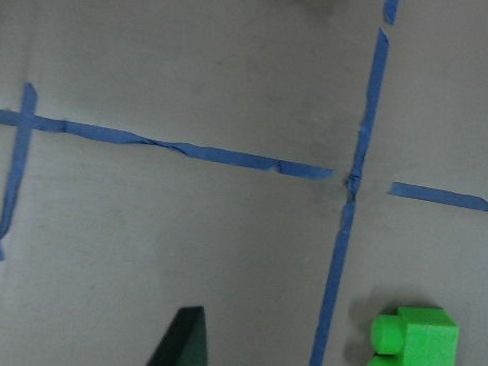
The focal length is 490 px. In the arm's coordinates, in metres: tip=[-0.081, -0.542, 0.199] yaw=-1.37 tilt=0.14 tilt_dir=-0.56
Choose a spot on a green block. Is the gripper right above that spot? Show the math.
Green block: at (414, 340)
Going straight down, the gripper lands at: (306, 214)
Gap right in the image ≈ 0.073 m
Gap up in the image ≈ -0.087 m
Image right, in the arm's axes = (cos(yaw), sin(yaw)) = (cos(-1.37), sin(-1.37)) = (0.199, -0.980)
Image up, in the arm's axes = (-sin(yaw), cos(yaw)) = (0.980, 0.199)
Move = gap right × image right + gap up × image up = 0.073 × (0.199, -0.980) + (-0.087) × (0.980, 0.199) = (-0.071, -0.089) m
Target = tip + move = (-0.081, -0.542) + (-0.071, -0.089) = (-0.152, -0.631) m
Length of the move = √((-0.071)² + (-0.089)²) = 0.114 m
Lined up (within 0.02 m)? 0.114 ≥ 0.02, so no
